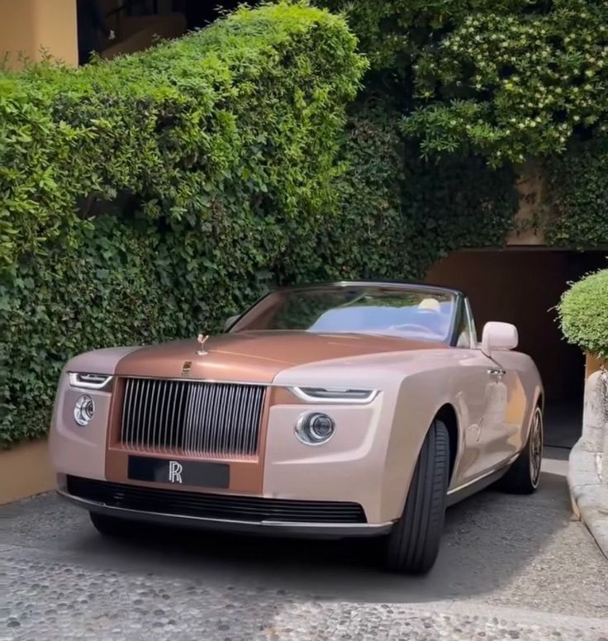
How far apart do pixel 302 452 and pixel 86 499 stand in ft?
4.18

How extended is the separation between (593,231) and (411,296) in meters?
6.14

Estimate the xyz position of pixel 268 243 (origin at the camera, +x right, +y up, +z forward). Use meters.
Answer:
(-0.33, 0.73, 8.41)

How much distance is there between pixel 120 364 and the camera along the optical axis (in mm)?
4641

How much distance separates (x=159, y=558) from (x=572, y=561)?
2314mm

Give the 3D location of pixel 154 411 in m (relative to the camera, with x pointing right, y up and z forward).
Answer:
(-0.74, -0.45, 4.45)

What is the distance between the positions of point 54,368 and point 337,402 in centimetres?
280

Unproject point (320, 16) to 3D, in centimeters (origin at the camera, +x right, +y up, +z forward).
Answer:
(16, 297, 873)

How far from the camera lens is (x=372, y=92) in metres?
11.3

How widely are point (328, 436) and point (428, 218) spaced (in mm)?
8011

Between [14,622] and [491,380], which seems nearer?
[14,622]

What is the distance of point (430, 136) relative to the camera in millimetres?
10945

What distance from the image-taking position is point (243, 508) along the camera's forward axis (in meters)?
4.22

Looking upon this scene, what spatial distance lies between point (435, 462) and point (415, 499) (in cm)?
22

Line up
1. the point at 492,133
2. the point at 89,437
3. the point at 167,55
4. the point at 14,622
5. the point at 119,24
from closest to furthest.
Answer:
the point at 14,622
the point at 89,437
the point at 167,55
the point at 492,133
the point at 119,24

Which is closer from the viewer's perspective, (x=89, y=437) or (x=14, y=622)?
(x=14, y=622)

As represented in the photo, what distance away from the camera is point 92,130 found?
248 inches

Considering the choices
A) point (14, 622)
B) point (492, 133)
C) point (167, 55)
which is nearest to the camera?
point (14, 622)

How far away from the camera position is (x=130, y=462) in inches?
174

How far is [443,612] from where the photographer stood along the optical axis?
3982 mm

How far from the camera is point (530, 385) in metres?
6.92

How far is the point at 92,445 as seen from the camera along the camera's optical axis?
454 centimetres

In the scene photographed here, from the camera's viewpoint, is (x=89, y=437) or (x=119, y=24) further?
(x=119, y=24)
